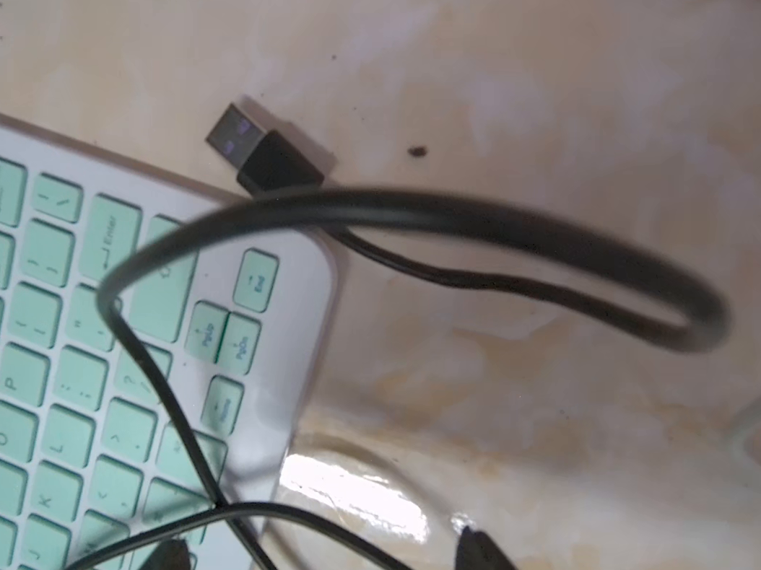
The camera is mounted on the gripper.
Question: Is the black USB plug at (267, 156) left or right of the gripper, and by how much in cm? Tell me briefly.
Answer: Looks like 1.4 cm left.

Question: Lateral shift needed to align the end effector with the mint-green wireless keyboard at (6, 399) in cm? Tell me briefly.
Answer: Best guess: 9.5 cm left.

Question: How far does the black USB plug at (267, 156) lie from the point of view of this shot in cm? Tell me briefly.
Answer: 12.1 cm from the camera.

